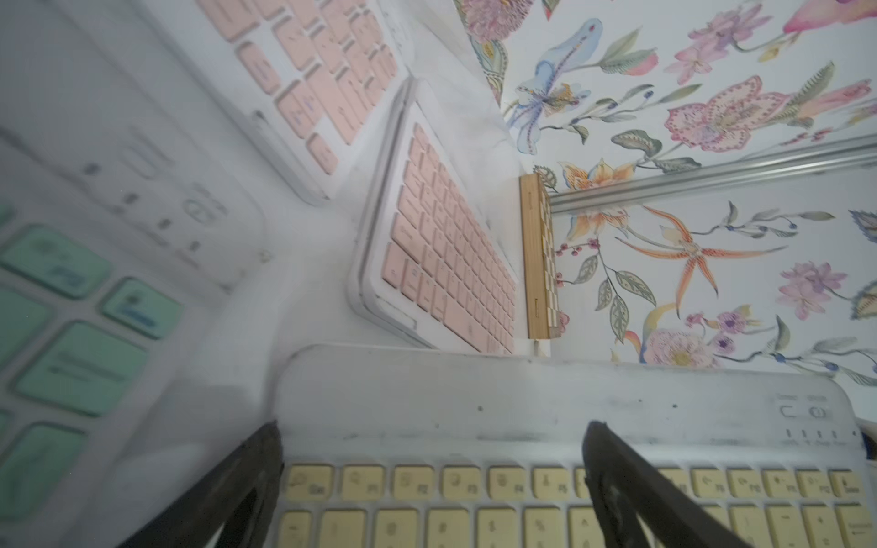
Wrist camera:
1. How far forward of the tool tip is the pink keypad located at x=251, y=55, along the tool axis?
about 5.9 cm
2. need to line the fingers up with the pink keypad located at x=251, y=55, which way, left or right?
left
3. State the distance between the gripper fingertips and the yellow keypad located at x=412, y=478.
about 1.7 cm
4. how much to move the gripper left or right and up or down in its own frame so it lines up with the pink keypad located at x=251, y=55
left: 6.2 cm; up: 10.1 cm
